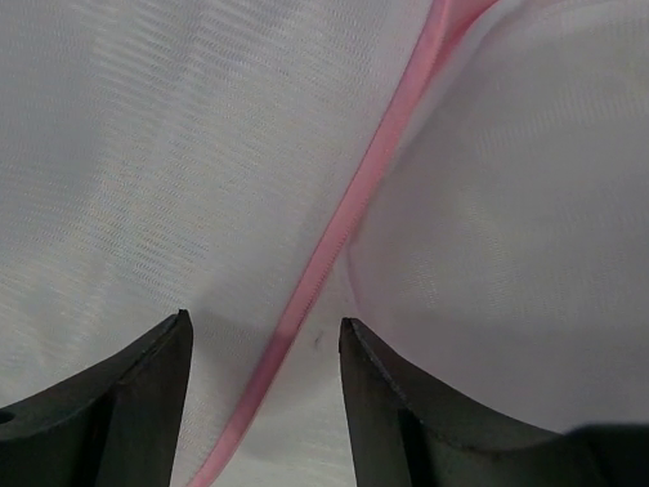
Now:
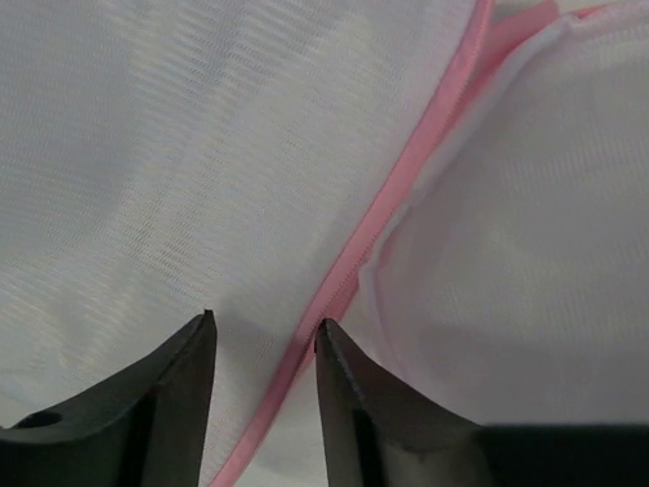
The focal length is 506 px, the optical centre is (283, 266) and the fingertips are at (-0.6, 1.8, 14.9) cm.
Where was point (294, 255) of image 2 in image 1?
[274, 242]
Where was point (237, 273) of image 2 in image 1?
[216, 263]
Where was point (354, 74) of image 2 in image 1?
[323, 55]
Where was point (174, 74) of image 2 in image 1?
[138, 61]
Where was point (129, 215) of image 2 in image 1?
[100, 209]
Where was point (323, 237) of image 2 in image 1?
[302, 222]
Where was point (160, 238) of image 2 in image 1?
[133, 231]
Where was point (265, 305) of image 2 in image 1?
[247, 297]
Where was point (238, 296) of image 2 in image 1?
[218, 287]
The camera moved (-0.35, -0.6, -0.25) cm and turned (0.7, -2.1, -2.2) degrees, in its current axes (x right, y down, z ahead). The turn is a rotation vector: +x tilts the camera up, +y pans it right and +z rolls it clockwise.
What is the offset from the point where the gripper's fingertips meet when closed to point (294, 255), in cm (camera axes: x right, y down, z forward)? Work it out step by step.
In image 1: (274, 242)
Lens distortion: small
With the camera's turn undone = (274, 242) rotated by (-0.7, 2.1, 2.2) degrees = (293, 248)
Parallax in y = 248 - 255 = -7 px, too small to triangulate
Estimated depth ≈ 13.8 cm
Right of the camera = (x - centre x) · depth / focal length = (294 - 283) · 13.8 / 506 = 0.3 cm
Down from the camera = (y - centre y) · depth / focal length = (255 - 266) · 13.8 / 506 = -0.3 cm
From the fingertips = (right, down, depth) - fingertips = (0.3, -0.3, 13.8) - (-0.6, 1.8, 14.9) = (0.9, -2.1, -1.1) cm
Between the fingers? no
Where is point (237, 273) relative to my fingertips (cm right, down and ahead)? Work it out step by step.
In image 1: (216, 263)
Lens distortion: small
With the camera's turn undone = (216, 263) rotated by (-0.7, 2.1, 2.2) degrees = (235, 267)
Parallax in y = 267 - 273 = -6 px, too small to triangulate
Estimated depth ≈ 14.1 cm
Right of the camera = (x - centre x) · depth / focal length = (237 - 283) · 14.1 / 506 = -1.3 cm
Down from the camera = (y - centre y) · depth / focal length = (273 - 266) · 14.1 / 506 = 0.2 cm
From the fingertips = (right, down, depth) - fingertips = (-1.3, 0.2, 14.1) - (-0.6, 1.8, 14.9) = (-0.7, -1.6, -0.8) cm
Between the fingers? maybe
